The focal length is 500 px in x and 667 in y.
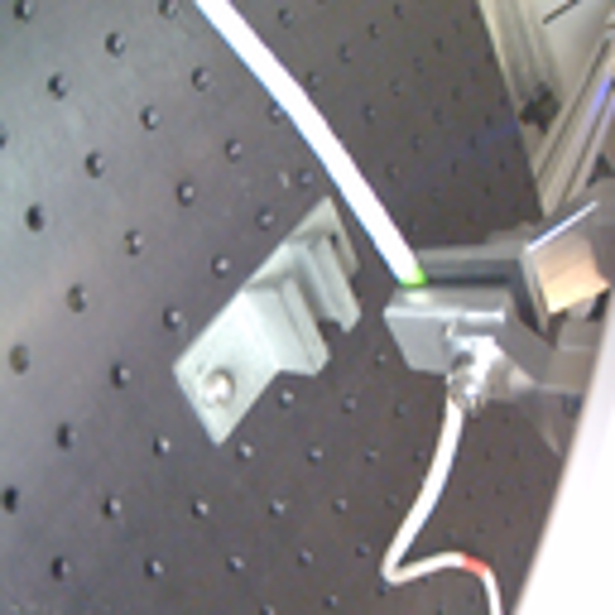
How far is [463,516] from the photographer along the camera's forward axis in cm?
27.7

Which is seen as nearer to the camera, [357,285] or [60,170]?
[60,170]

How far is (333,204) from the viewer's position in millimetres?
219

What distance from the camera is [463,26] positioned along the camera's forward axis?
11.21 inches

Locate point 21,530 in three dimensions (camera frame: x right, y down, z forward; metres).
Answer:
(-0.091, 0.054, 0.140)

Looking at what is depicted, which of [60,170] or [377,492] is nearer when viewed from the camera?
[60,170]

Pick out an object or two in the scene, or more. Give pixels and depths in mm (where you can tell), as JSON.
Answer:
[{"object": "fixture", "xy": [271, 324], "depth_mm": 184}, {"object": "cable", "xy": [300, 122]}]

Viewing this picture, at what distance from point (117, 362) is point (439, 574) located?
0.652 feet

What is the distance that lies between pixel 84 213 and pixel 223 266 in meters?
0.055

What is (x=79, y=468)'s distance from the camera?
0.501 feet

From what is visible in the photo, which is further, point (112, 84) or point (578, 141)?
point (578, 141)

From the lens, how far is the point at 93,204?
0.516ft

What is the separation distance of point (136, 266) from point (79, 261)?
0.020 m

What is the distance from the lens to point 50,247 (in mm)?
149

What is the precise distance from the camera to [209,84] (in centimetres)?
18.4

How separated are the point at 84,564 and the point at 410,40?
9.43 inches

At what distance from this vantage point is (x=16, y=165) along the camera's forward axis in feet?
0.465

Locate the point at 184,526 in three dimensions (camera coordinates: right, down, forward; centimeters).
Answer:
(-4.3, 6.0, 17.5)
